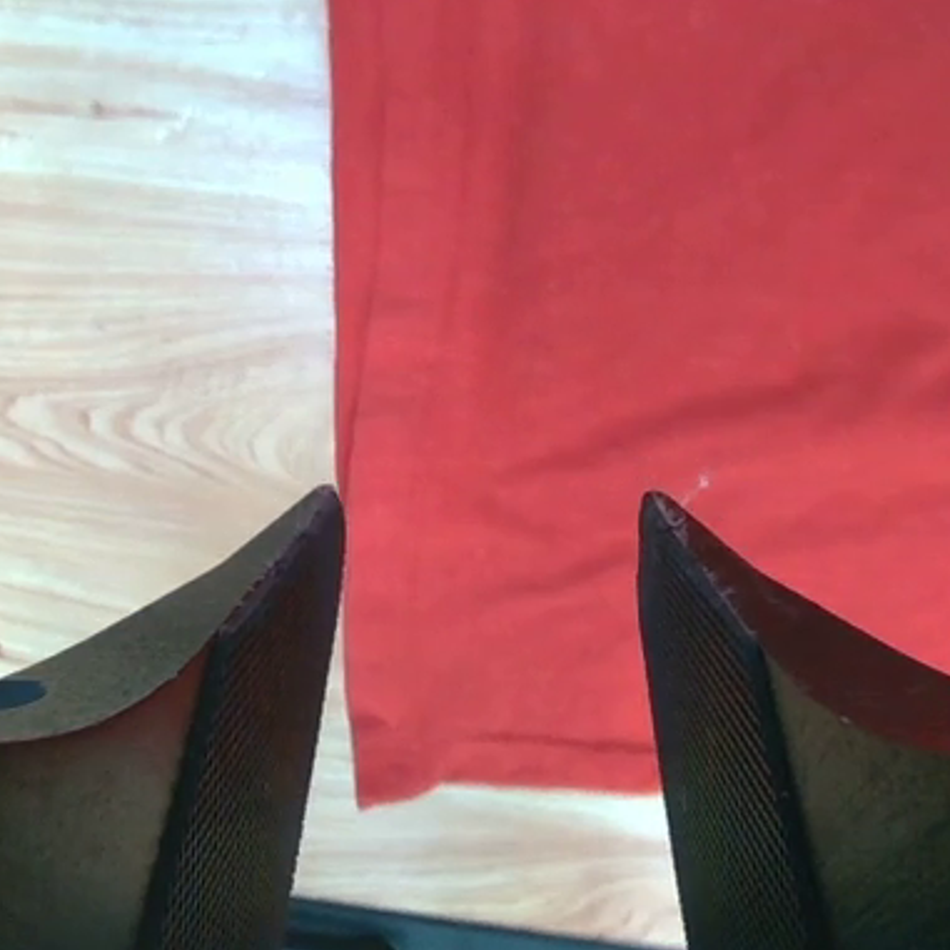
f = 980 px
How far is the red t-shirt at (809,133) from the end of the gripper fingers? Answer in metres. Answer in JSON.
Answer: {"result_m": 0.120}
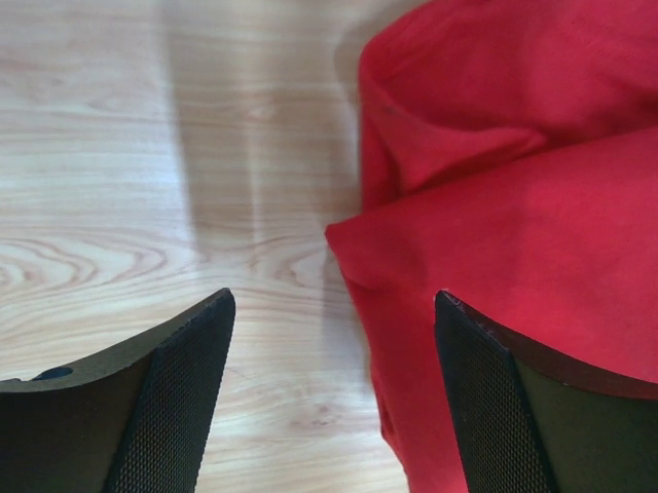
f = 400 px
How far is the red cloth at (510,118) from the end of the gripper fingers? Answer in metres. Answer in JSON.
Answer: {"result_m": 0.102}
